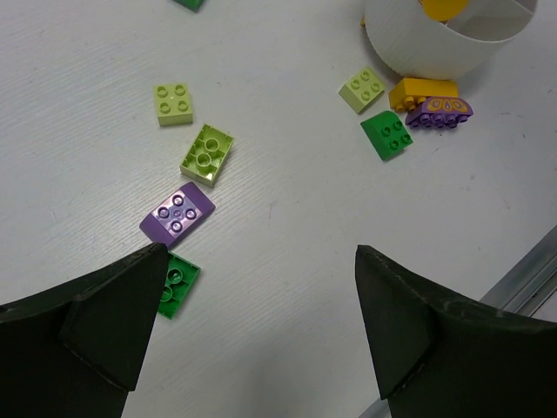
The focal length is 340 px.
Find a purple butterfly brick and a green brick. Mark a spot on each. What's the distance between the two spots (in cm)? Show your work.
Purple butterfly brick: pixel (438, 112), depth ≈ 35.7 cm
Green brick: pixel (385, 131), depth ≈ 35.6 cm
Difference in the image plane ≈ 5.9 cm
Depth difference = 35.7 − 35.6 = 0.1 cm
Straight-line distance = √(difference in the image plane² + depth difference²) = √(5.9² + 0.1²) = 5.9 cm
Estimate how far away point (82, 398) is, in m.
0.085
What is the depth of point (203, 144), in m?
0.314
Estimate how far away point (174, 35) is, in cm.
34.6
